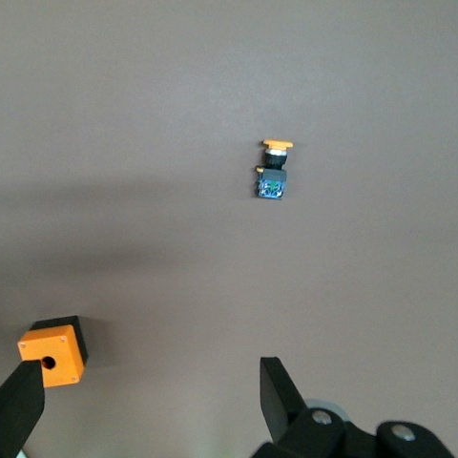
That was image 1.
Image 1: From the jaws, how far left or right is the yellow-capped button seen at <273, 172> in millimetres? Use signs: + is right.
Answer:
144
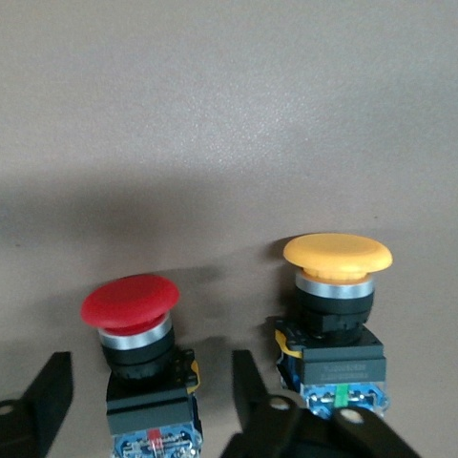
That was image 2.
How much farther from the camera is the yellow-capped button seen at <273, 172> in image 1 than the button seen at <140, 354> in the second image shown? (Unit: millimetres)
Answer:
353
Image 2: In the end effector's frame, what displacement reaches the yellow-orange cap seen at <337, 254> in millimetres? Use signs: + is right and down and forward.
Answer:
71, -54, -21
